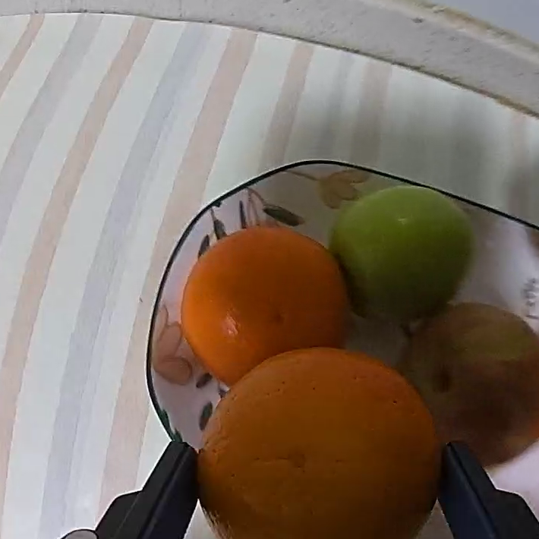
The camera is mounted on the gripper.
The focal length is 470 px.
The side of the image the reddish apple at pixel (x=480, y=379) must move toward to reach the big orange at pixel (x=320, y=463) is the left.
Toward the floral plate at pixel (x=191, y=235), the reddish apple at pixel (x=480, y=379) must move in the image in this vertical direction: up.
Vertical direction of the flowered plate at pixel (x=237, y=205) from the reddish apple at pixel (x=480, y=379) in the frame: up
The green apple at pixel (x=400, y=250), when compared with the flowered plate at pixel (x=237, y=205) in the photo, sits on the right.
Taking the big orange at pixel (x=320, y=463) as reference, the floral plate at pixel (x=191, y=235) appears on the left side in the photo.
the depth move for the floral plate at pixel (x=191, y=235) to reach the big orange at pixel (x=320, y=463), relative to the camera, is closer
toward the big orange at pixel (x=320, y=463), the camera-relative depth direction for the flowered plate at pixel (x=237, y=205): closer
